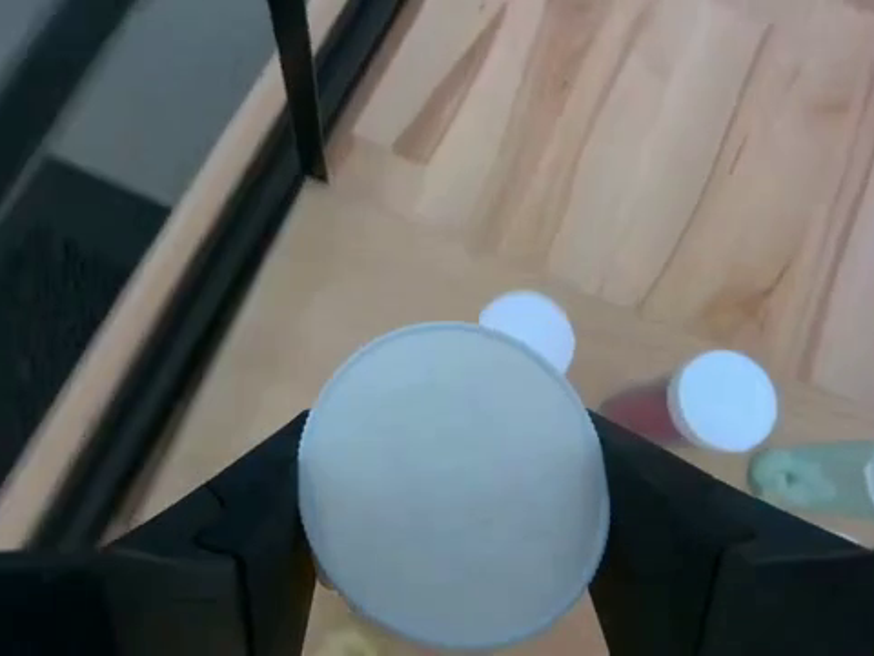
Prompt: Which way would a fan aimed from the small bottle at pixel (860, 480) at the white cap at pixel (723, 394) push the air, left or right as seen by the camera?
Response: Left.

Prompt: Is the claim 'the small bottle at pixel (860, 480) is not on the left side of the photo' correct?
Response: Yes.

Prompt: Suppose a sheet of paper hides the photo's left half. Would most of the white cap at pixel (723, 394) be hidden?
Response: No.

